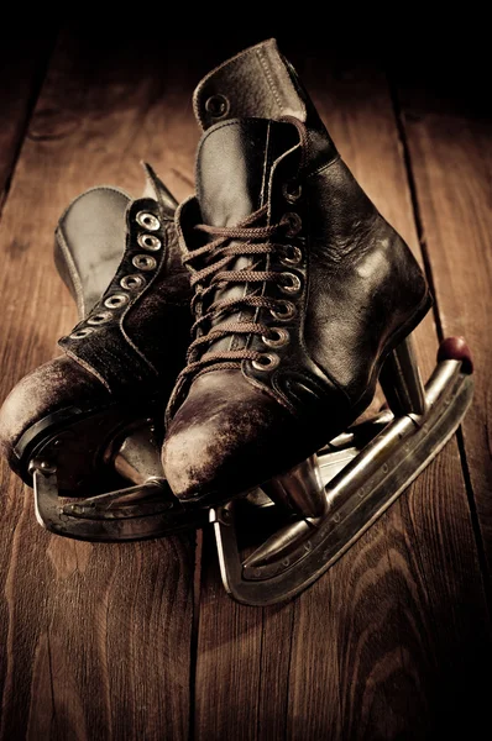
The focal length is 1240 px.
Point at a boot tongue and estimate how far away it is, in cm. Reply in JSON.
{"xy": [239, 190], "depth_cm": 60.6}
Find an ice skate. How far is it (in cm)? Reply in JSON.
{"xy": [296, 336], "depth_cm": 58.5}
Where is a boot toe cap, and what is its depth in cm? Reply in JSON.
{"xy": [226, 440], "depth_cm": 54.8}
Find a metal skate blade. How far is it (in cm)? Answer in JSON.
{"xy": [345, 495], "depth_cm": 62.6}
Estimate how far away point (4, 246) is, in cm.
83.3
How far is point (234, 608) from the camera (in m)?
0.602
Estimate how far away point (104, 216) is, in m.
0.702
